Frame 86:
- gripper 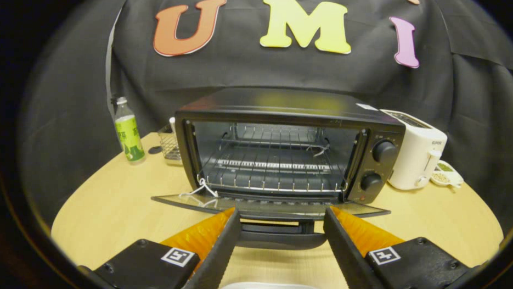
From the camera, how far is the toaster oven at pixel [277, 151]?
Around 41.4cm

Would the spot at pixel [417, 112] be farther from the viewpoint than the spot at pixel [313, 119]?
Yes

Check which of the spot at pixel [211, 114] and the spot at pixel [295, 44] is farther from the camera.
The spot at pixel [295, 44]

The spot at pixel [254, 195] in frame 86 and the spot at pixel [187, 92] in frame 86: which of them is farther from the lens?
The spot at pixel [187, 92] in frame 86

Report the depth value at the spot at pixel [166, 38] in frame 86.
Around 52.5cm

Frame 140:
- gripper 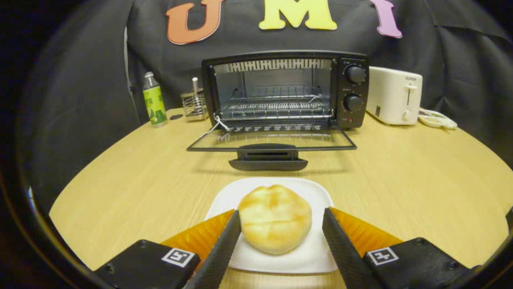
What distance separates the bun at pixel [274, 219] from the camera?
Around 13.5cm

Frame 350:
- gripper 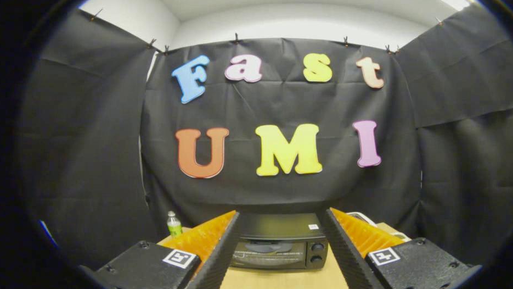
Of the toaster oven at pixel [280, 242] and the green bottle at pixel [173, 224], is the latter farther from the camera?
Yes

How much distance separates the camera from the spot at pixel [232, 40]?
Around 114.5cm

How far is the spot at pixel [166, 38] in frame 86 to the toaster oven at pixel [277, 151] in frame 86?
Around 66.3cm

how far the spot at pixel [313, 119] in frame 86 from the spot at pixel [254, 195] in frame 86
Around 17.4cm

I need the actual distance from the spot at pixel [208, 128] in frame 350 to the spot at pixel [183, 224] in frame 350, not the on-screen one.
Around 66.2cm

